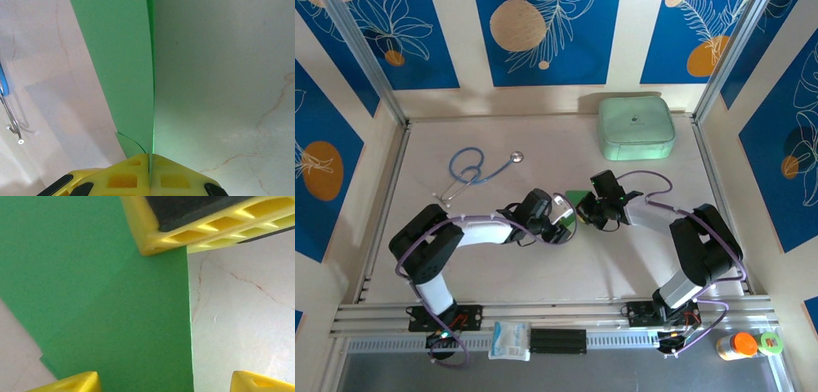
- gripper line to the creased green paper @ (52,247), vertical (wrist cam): 3.7 cm up
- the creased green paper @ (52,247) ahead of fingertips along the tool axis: 5.6 cm
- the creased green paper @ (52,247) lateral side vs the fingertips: Left
